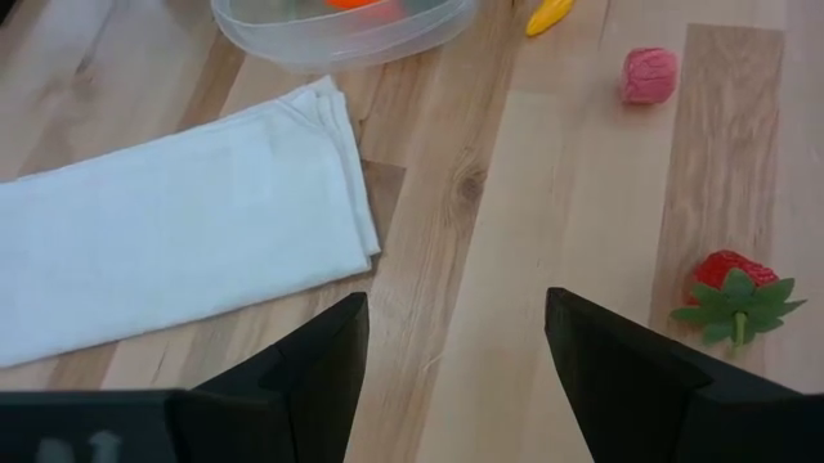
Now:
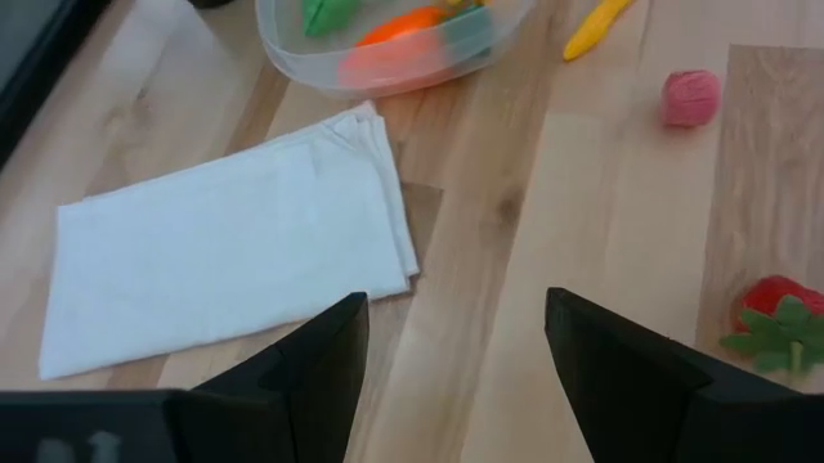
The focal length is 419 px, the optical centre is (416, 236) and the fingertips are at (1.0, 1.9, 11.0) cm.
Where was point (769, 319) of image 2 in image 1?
[717, 293]
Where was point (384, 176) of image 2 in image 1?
[344, 155]
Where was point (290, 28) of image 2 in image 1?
out of view
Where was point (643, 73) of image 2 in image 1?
[604, 50]
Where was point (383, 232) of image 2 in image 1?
[342, 212]
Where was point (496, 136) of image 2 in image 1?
[458, 114]
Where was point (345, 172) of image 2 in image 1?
[303, 151]
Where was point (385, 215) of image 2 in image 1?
[345, 194]
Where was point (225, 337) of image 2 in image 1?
[179, 322]
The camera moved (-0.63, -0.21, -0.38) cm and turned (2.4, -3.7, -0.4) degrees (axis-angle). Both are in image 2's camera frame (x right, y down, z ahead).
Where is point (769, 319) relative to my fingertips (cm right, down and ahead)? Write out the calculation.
Match in image 1: (717, 293)
Lens distortion: small
Corrected for the turn = (717, 293) rotated by (-2.4, 3.7, 0.4) degrees = (762, 317)
Parallax in x = 762 - 769 = -7 px, too small to triangulate
Depth ≈ 16.2 cm
Right of the camera ≈ 13.9 cm
Down from the camera ≈ 3.3 cm
Offset = (right, down, depth) - fingertips = (13.9, 3.3, 16.2) - (1.0, 1.9, 11.0) = (12.9, 1.4, 5.2) cm
Between the fingers? no
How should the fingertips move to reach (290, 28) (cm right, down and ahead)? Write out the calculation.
Match in image 1: out of view, so can't triangulate
Depth ≈ 28.3 cm
Right of the camera ≈ -8.6 cm
Down from the camera ≈ -14.2 cm
Offset = (right, down, depth) - fingertips = (-8.6, -14.2, 28.3) - (1.0, 1.9, 11.0) = (-9.6, -16.1, 17.3) cm
Between the fingers? no
